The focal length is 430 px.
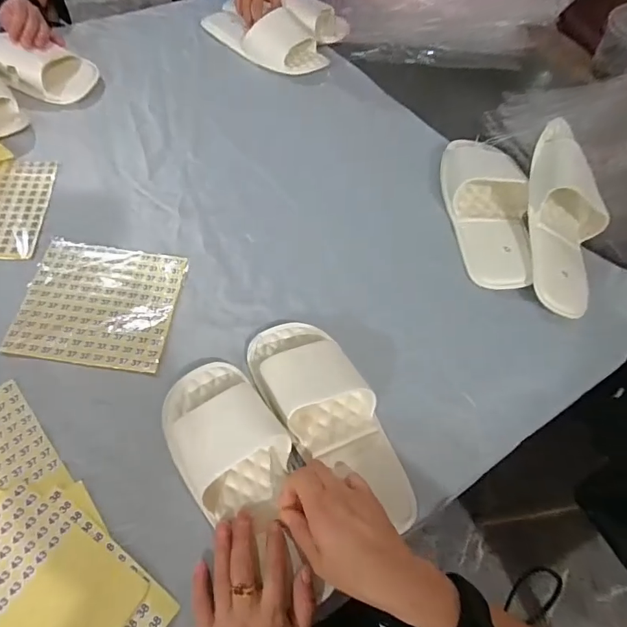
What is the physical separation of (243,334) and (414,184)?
32.3 cm

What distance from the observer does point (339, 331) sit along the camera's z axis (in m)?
0.505

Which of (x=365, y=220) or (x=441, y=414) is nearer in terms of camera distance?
(x=441, y=414)

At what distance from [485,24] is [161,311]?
0.837 metres

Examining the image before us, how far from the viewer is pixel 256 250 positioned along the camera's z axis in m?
0.547

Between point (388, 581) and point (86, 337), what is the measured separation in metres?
0.376

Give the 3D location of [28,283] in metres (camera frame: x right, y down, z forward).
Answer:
(-0.333, -0.034, 0.476)

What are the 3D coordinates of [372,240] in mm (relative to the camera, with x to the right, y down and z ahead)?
(71, -88, 564)

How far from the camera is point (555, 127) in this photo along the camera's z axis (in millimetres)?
643

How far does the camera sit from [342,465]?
0.401 m

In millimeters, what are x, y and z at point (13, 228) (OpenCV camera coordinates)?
(-381, -106, 521)

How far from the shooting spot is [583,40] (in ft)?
3.012

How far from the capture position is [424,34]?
3.081 ft

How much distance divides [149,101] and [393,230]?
1.441 feet

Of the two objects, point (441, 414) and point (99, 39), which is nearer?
point (441, 414)

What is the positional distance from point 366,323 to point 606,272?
32.1 centimetres

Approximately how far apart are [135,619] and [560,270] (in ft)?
1.974

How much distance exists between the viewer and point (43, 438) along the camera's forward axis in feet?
1.271

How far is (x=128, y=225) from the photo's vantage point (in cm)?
55.3

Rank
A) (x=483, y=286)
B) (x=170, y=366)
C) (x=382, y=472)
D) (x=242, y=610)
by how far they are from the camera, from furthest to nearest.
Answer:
(x=483, y=286), (x=170, y=366), (x=382, y=472), (x=242, y=610)

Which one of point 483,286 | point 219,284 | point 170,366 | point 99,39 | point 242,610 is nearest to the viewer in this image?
point 242,610

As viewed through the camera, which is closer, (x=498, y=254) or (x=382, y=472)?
(x=382, y=472)

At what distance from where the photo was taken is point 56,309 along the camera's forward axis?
0.461 meters
